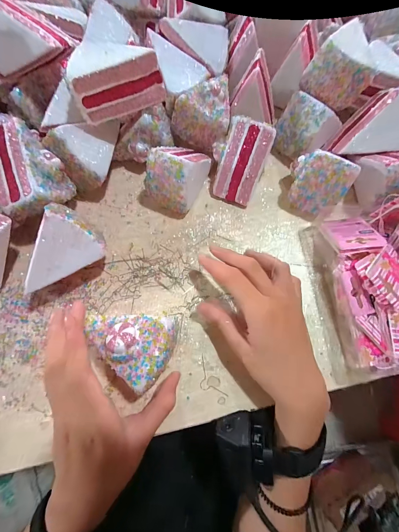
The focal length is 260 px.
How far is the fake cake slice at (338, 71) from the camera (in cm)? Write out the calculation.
Edge pixels: (359, 20), (309, 95)
Actual size ≈ 9.9 cm
Size in pixels = √((359 − 309)² + (95 − 20)²) = 90 px
Distance = focal length × actual size ÷ size in pixels = 260 × 9.9 ÷ 90 = 28.6 cm
